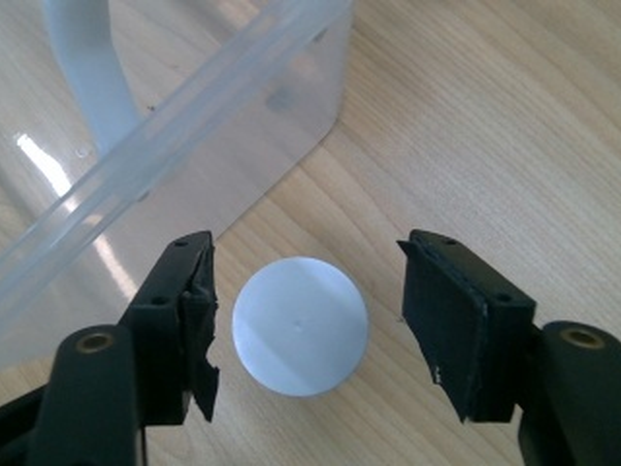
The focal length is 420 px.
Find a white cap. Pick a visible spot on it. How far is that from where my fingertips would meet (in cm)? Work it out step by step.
Where the fingertips would meet: at (308, 257), depth ≈ 11.2 cm
White cap: at (301, 323), depth ≈ 12.2 cm
Forward = object depth - fingertip depth = 12.2 - 11.2 = 1.0 cm
Right of the fingertips ≈ -0.1 cm
Down from the fingertips ≈ 2.0 cm
Straight-line distance = sqrt(forward^2 + right^2 + down^2) = sqrt(1.0^2 + (-0.1)^2 + 2.0^2) = 2.2 cm
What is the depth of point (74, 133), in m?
0.20
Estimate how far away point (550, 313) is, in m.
0.17
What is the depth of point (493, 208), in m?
0.17
